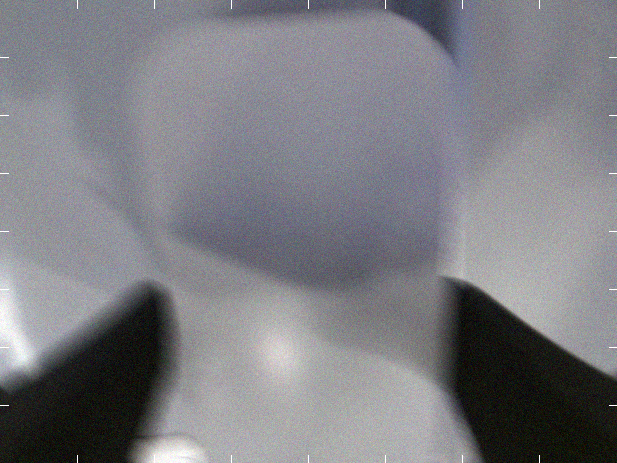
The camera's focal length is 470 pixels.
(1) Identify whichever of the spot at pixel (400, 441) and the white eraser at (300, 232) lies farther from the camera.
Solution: the spot at pixel (400, 441)
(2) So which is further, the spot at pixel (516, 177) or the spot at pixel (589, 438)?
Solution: the spot at pixel (516, 177)
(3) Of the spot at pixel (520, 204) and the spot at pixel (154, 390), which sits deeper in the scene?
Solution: the spot at pixel (520, 204)
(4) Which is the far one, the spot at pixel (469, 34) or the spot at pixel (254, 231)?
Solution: the spot at pixel (469, 34)
